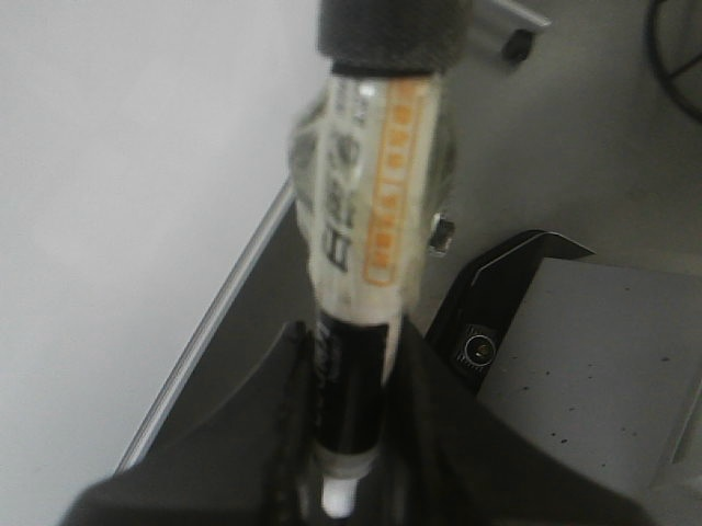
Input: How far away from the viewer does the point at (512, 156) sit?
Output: About 112.1 cm.
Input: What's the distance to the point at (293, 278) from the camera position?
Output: That's 106.6 cm.
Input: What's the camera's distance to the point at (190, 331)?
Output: About 38.3 cm from the camera.
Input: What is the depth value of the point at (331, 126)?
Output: Depth: 8.0 cm.
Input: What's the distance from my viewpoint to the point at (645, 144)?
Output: About 113.4 cm.
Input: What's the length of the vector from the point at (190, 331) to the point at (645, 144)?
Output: They're about 107.9 cm apart.
